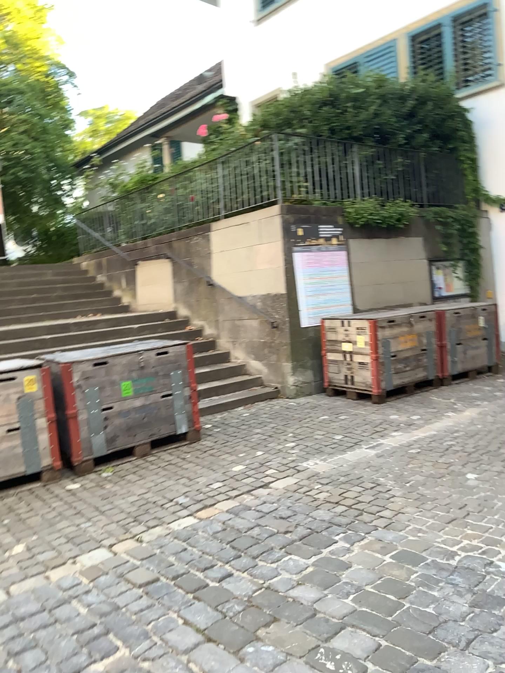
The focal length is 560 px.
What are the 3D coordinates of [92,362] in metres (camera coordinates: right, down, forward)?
(-1.36, 0.29, 4.77)

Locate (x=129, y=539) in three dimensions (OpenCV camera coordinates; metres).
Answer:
(-0.73, 1.25, 3.33)

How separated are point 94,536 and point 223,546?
90cm

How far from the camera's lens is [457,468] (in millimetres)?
3850

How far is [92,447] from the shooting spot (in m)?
4.73

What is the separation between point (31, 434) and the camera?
4406 millimetres

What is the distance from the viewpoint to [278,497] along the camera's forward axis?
3730mm

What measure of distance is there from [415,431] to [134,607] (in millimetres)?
3073

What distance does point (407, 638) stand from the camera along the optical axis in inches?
81.3

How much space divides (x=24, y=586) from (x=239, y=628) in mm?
1311

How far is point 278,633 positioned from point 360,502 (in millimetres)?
1397

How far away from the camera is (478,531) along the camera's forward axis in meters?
2.84

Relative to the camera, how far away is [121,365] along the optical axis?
4.88 metres

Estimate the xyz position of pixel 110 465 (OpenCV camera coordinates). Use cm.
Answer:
(-121, 117, 480)

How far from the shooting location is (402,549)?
109 inches

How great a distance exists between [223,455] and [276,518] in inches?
58.7

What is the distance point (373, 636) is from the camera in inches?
82.9
